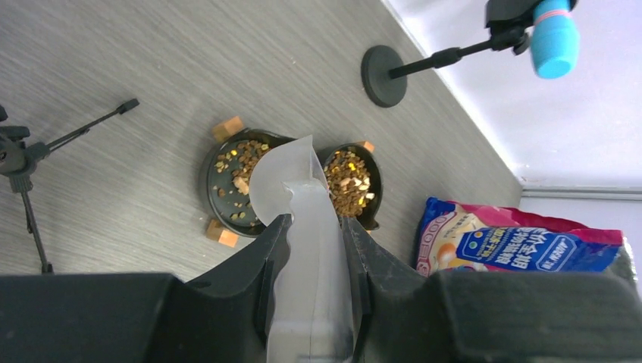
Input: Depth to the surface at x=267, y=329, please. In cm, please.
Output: About 8.0cm
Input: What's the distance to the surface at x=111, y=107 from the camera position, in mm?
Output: About 339mm
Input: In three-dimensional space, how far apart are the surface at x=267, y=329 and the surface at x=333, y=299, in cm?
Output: About 3.0cm
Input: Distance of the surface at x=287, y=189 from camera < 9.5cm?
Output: Nope
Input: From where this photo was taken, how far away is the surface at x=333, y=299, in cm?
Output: About 10.4cm
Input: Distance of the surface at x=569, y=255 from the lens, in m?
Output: About 0.427m
